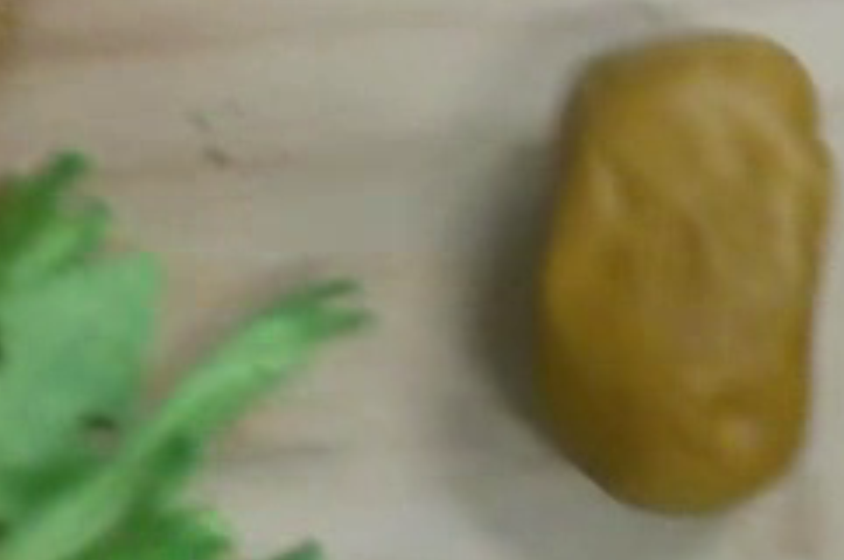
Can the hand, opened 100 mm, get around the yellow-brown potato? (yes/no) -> Yes
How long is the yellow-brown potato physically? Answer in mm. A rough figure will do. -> 88 mm
